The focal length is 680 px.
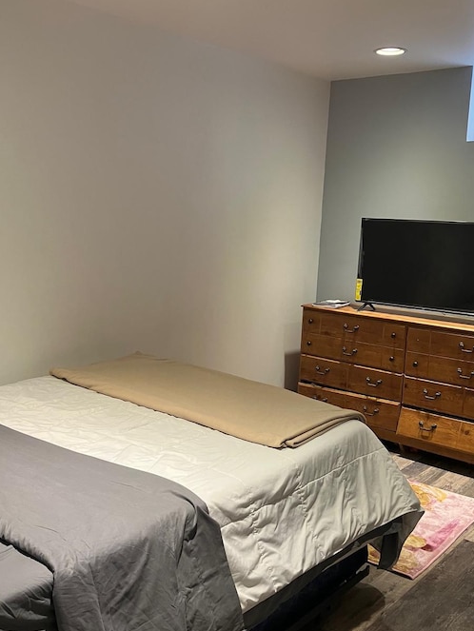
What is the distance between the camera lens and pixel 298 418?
8.42 feet

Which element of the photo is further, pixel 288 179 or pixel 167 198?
pixel 288 179

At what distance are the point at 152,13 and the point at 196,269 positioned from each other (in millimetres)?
1412

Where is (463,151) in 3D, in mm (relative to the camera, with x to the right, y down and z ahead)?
(1408, -1018, 4264)

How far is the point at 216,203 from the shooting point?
163 inches

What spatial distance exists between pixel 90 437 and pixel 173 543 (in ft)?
2.44

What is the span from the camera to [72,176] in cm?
335

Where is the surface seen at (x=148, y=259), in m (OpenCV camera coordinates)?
(-0.49, -0.31, 3.80)

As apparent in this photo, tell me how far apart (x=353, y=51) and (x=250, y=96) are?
2.24ft

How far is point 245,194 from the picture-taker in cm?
433

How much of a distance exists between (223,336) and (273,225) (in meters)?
0.85

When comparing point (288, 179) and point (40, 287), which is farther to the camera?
point (288, 179)

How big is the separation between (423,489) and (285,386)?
1.44 meters

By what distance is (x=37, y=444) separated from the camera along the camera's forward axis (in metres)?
2.24

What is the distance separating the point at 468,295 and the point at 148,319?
1894 mm

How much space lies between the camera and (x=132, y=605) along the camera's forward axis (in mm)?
1608

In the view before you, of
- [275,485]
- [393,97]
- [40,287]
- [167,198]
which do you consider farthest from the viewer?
[393,97]

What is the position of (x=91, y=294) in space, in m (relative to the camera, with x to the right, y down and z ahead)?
(-0.75, -0.11, 3.52)

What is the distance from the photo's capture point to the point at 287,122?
4.56 m

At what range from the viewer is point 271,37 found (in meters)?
3.64

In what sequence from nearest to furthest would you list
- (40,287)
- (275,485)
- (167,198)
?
1. (275,485)
2. (40,287)
3. (167,198)

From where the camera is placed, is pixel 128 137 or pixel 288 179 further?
pixel 288 179

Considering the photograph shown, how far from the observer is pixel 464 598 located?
2.69 m
